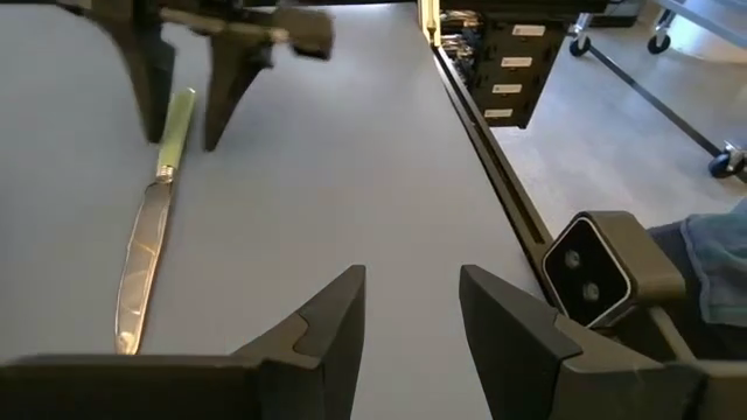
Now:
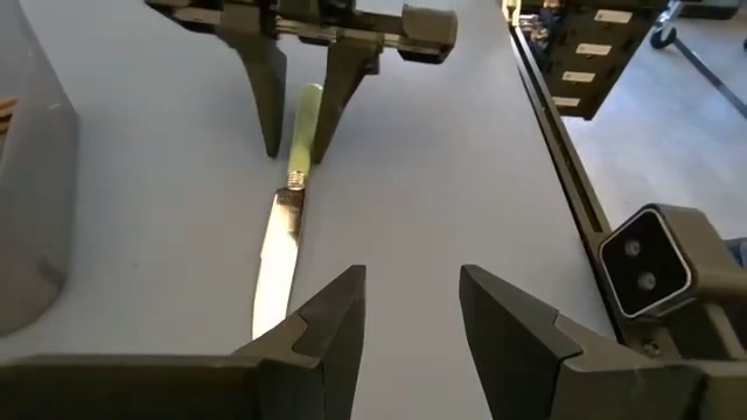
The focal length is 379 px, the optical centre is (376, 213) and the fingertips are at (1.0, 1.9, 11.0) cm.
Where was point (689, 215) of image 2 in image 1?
[619, 219]
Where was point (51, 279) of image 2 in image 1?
out of view
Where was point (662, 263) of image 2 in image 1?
[602, 271]
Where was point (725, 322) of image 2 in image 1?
[670, 326]
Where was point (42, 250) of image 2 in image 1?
out of view
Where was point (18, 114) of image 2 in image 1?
out of view
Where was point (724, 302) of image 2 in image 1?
[665, 306]
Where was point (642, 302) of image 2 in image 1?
[590, 314]
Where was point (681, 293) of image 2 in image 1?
[624, 301]
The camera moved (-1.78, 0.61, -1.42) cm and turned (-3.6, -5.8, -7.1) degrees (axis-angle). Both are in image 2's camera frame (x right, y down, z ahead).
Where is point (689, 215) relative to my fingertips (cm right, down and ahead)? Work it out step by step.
Same point in image 1: (619, 219)
Lens distortion: small
Corrected for the turn = (619, 219) rotated by (3.6, 5.8, 7.1) degrees = (675, 229)
Shift in x = 675 - 689 = -14 px
Pixels from centre = 675 - 376 = 299 px
Depth = (focal length * move right - pixels from centre * move ahead) / shift = (379 * (-1.78) - 299 * (-1.42)) / (-14) = (-674.62 - (-424.58)) / (-14) = -250.04 / (-14) = 17.9 cm
Right of the camera ≈ 15.0 cm
Down from the camera ≈ 0.1 cm
From the fingertips = (right, down, depth) - fingertips = (15.0, 0.1, 17.9) - (1.0, 1.9, 11.0) = (14.0, -1.8, 6.9) cm
Would the fingertips close on that exact spot? no
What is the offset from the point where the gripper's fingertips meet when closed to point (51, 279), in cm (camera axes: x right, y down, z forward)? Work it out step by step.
Same point in image 1: out of view, so can't triangulate
Estimated depth ≈ 18.0 cm
Right of the camera ≈ -15.6 cm
Down from the camera ≈ 3.2 cm
From the fingertips = (right, down, depth) - fingertips = (-15.6, 3.2, 18.0) - (1.0, 1.9, 11.0) = (-16.6, 1.3, 7.0) cm
Would the fingertips close on that exact spot? no
